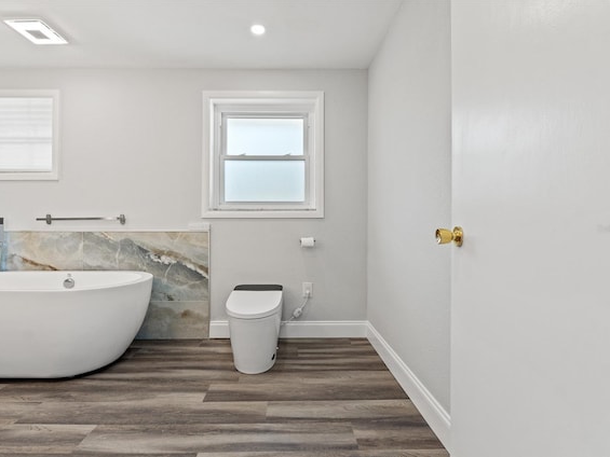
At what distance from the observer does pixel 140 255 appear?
2809 millimetres

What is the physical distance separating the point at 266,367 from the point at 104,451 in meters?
0.97

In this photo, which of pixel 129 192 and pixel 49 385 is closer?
pixel 49 385

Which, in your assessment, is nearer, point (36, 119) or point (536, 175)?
point (536, 175)

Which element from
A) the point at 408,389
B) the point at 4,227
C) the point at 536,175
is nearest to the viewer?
the point at 536,175

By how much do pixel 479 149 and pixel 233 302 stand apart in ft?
6.20

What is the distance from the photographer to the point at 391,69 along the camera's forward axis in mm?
2233

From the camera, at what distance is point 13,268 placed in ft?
9.08

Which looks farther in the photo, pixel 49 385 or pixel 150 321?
pixel 150 321

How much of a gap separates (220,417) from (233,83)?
2439 millimetres

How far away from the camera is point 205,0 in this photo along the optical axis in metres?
2.01

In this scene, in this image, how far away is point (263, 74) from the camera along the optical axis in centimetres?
286

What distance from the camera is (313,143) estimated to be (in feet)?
9.86

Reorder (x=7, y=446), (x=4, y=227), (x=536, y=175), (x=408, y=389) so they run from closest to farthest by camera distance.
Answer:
(x=536, y=175) → (x=7, y=446) → (x=408, y=389) → (x=4, y=227)

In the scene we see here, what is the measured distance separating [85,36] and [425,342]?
2.89 metres

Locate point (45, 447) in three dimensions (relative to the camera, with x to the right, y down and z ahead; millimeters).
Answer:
(-1100, 932, 1425)

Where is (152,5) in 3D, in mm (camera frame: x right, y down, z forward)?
(-918, -1340, 2048)

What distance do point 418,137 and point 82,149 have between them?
8.63 ft

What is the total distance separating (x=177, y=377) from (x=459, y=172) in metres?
2.00

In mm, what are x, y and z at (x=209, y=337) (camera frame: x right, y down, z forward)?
(-789, 906, 2835)

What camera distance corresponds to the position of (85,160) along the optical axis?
110 inches

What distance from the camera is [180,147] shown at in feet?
9.33

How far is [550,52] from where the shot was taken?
58cm
